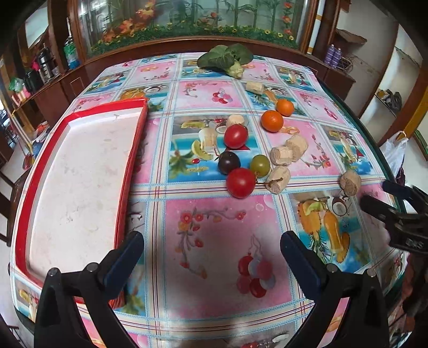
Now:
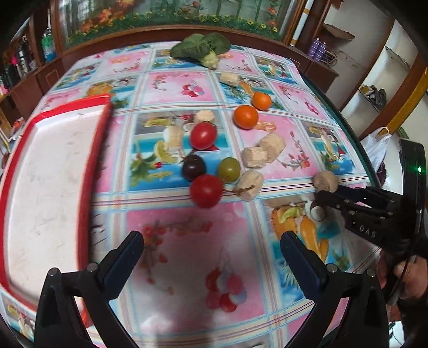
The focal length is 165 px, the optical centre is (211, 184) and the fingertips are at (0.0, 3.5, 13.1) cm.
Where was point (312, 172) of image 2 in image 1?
[333, 171]
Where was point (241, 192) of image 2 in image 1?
[271, 184]
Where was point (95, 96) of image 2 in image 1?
[131, 99]
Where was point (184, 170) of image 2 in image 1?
[221, 164]
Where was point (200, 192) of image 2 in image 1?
[235, 183]
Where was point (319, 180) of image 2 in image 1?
[344, 179]
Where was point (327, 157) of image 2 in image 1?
[346, 158]
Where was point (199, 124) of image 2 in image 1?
[231, 126]
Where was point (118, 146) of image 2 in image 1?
[156, 144]
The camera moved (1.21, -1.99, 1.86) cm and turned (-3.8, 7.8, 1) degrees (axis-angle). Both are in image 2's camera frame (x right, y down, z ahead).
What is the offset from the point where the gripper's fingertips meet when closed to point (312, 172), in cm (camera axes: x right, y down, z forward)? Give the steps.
In image 1: (333, 171)
Lens distortion: too large to triangulate
Estimated depth ≈ 21.1 cm
Right of the camera ≈ 15.0 cm
Down from the camera ≈ -1.7 cm
Offset = (right, down, depth) − fingertips = (15.0, -1.7, 21.1) − (0.0, 3.5, 13.1) = (15.0, -5.2, 8.0) cm
Between the fingers? no
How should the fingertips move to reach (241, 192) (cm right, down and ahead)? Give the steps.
In image 1: (271, 184)
Lens distortion: small
Corrected for the turn = (271, 184) rotated by (3.8, -7.8, -1) degrees = (247, 172)
Disparity in y = 172 − 192 = -20 px
Pixels from centre = 172 − 184 = -12 px
Depth = (focal length × move down − pixels from centre × move ahead) / disparity = (165 × (-1.99) − (-12) × 1.86) / (-20) = (-328.35 − (-22.32)) / (-20) = -306.03 / (-20) = 15.3 cm
Right of the camera = (x − centre x) × depth / focal length = (241 − 211) × 15.3 / 165 = 2.8 cm
Down from the camera = (y − centre y) × depth / focal length = (192 − 184) × 15.3 / 165 = 0.7 cm
Offset = (right, down, depth) − fingertips = (2.8, 0.7, 15.3) − (0.0, 3.5, 13.1) = (2.8, -2.8, 2.2) cm
Between the fingers? no
